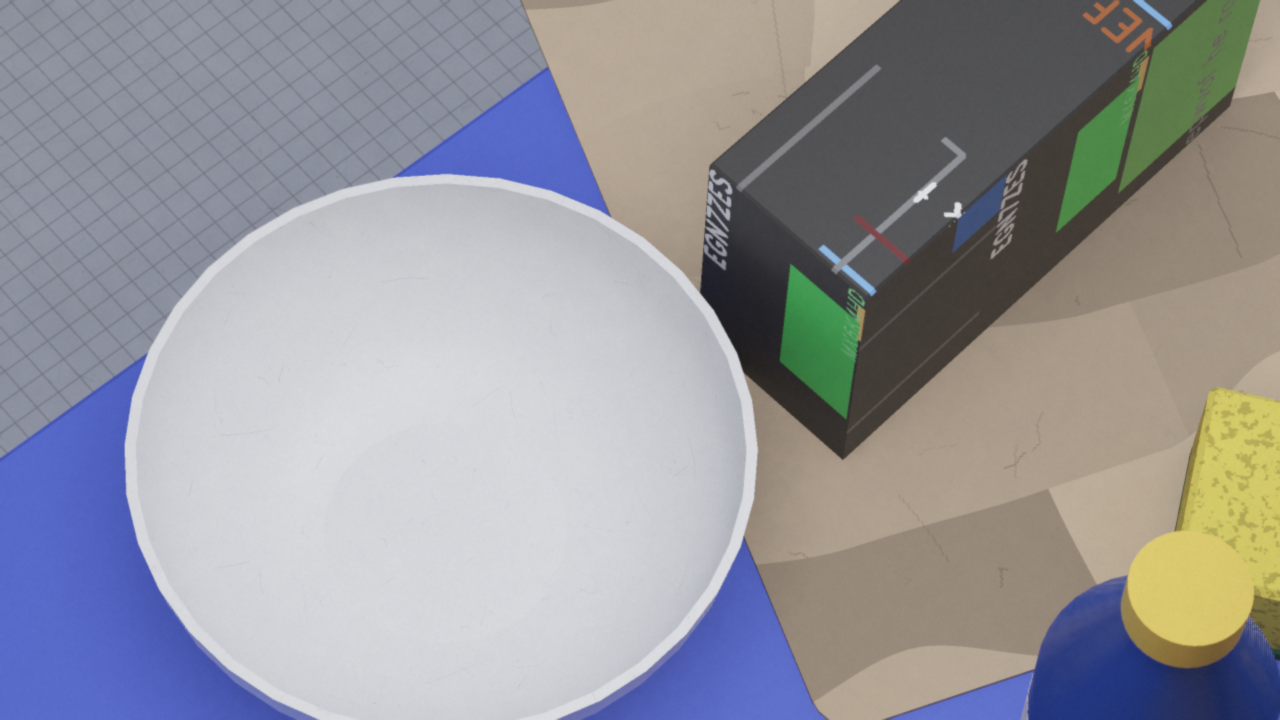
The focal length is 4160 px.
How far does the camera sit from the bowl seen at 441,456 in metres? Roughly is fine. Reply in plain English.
Maybe 1.2 metres.
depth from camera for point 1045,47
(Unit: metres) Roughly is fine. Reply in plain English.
That's 1.2 metres.
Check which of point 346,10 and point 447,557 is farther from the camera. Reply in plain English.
Looks like point 346,10.
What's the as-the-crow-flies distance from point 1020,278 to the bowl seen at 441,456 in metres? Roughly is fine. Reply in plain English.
0.2 metres or so.
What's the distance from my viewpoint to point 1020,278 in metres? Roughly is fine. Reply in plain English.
Point 1020,278 sits about 1.2 metres away.
